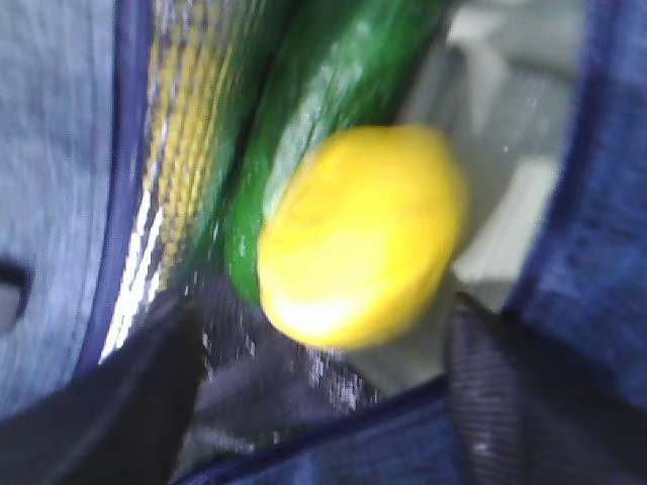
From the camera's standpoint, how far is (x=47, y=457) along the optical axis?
0.060m

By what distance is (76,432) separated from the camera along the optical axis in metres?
0.066

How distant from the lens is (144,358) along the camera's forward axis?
0.284 feet

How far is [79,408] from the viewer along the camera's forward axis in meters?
0.073

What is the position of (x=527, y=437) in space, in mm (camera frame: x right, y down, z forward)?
(26, 28, 65)

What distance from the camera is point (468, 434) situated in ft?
0.285

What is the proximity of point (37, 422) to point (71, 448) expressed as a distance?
0.035 feet

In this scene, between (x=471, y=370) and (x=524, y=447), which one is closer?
(x=524, y=447)

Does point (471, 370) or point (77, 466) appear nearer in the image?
point (77, 466)

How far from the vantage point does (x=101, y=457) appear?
60 mm

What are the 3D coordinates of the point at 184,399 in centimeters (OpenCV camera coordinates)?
(-2.4, 3.0, 8.6)

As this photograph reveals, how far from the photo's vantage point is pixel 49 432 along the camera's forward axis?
0.217 ft

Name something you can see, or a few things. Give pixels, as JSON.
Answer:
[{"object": "cucumber", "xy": [324, 91]}]

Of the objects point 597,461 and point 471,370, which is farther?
point 471,370

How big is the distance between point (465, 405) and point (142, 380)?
55 millimetres

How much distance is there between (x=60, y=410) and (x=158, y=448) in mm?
15

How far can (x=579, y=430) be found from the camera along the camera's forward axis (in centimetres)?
6.7

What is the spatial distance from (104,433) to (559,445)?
0.198 feet
